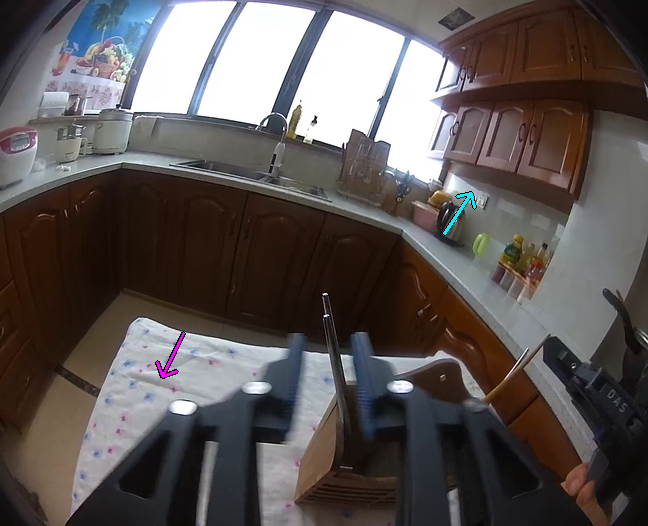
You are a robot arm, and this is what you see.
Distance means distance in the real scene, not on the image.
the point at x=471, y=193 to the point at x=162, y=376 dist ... 1779 millimeters
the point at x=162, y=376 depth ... 225 millimeters
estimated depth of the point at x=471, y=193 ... 1402 millimeters
